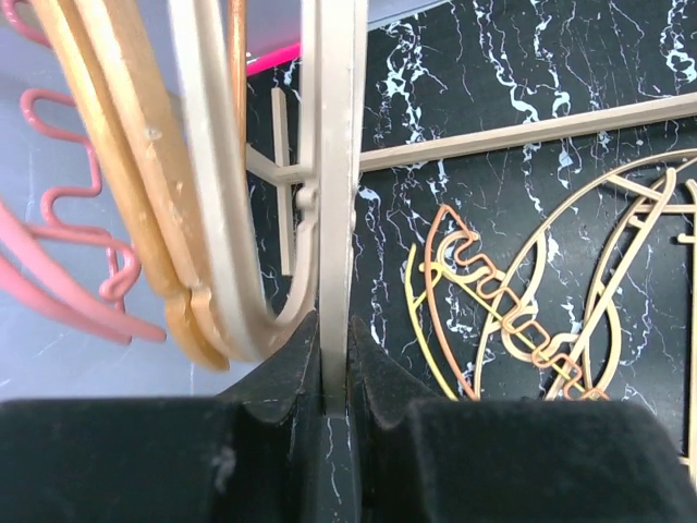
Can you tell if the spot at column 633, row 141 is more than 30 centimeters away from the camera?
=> Yes
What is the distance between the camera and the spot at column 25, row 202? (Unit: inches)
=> 12.6 inches, roughly.
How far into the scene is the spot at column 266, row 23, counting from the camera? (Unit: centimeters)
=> Somewhere near 59.7 centimeters.
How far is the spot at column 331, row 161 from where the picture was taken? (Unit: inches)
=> Its depth is about 3.7 inches.
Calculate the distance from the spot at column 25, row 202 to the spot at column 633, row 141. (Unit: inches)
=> Approximately 24.1 inches.
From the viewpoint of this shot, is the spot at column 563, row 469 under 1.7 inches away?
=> Yes
